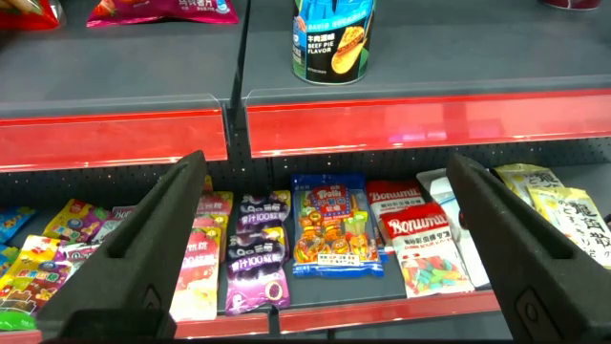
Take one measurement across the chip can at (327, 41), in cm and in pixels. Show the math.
True size ≈ 5.9 cm
Edge pixels: (293, 41), (370, 42)
Apparent size = sqrt((370 - 293)^2 + (42 - 41)^2) = 77 px
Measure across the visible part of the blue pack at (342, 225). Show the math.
True size ≈ 15.3 cm
Edge pixels: (295, 227), (372, 225)
Apparent size = sqrt((372 - 295)^2 + (227 - 225)^2) = 77 px
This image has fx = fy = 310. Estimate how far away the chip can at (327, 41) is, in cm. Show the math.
Depth = focal length * true size / apparent size = 310 * 5.9 / 77 = 23.8 cm
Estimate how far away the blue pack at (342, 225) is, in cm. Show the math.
Depth = focal length * true size / apparent size = 310 * 15.3 / 77 = 61.6 cm
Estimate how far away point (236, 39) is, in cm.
32.5
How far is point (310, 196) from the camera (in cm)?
65.0
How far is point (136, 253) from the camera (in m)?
0.08
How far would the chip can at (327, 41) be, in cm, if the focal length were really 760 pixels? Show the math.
Depth = focal length * true size / apparent size = 760 * 5.9 / 77 = 58.2 cm
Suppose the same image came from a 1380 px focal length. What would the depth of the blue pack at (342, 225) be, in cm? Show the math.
Depth = focal length * true size / apparent size = 1380 * 15.3 / 77 = 274.2 cm
